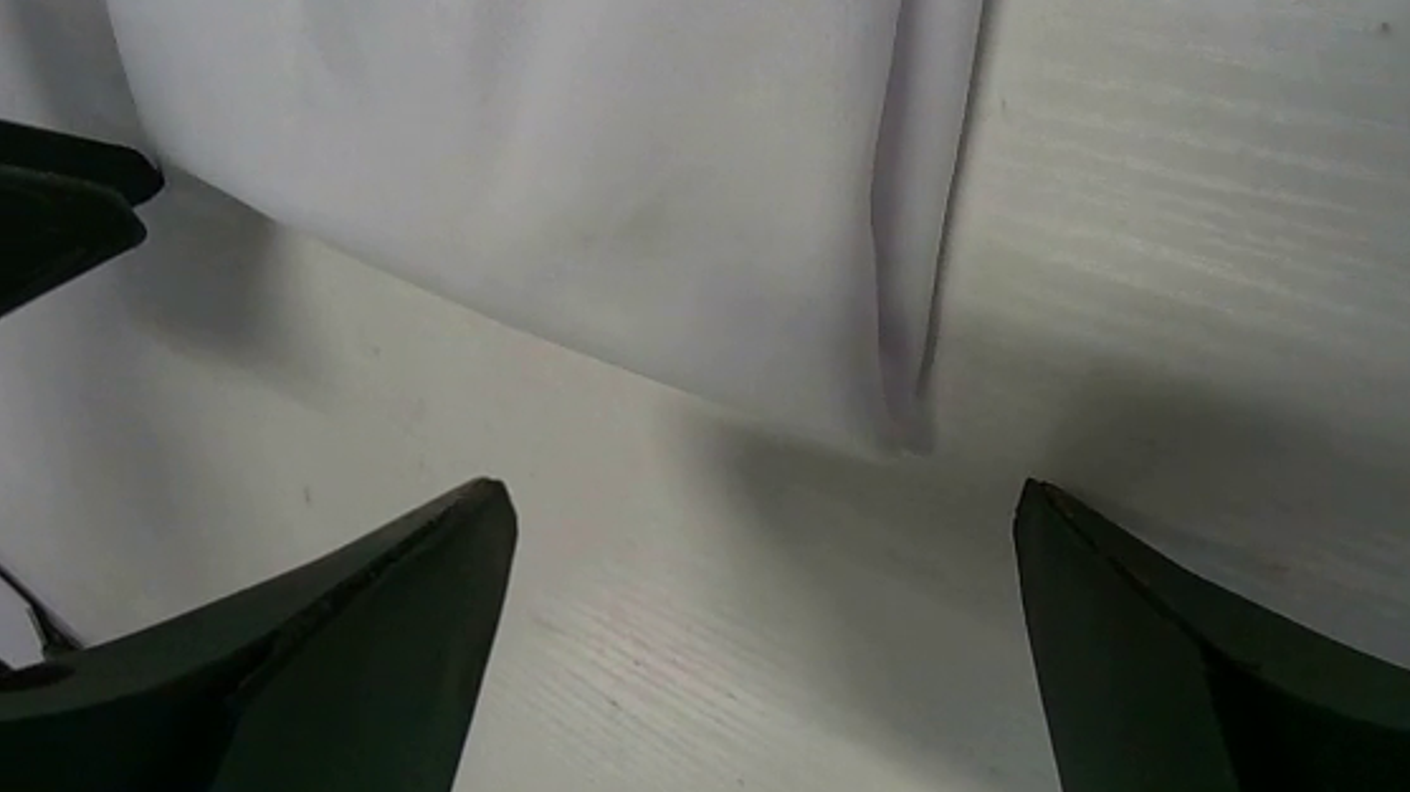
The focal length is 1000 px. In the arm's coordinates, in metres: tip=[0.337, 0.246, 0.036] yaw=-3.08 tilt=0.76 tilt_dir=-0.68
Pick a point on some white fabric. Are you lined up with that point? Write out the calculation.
White fabric: at (598, 49)
Going straight down, the gripper lands at: (844, 449)
Error right in the picture: about -0.048 m
Error up in the picture: about 0.062 m
Picture right, in the arm's axes = (cos(yaw), sin(yaw)) = (cos(-3.08), sin(-3.08)) = (-0.998, -0.062)
Picture up, in the arm's axes = (-sin(yaw), cos(yaw)) = (0.062, -0.998)
Move = error right * picture right + error up * picture up = -0.048 * (-0.998, -0.062) + 0.062 * (0.062, -0.998) = (0.052, -0.059) m
New position = tip + move = (0.337, 0.246) + (0.052, -0.059) = (0.389, 0.187) m
Distance to move = sqrt(0.052^2 + (-0.059)^2) = 0.079 m
Lined up (within 0.02 m)? 0.079 >= 0.02, so no
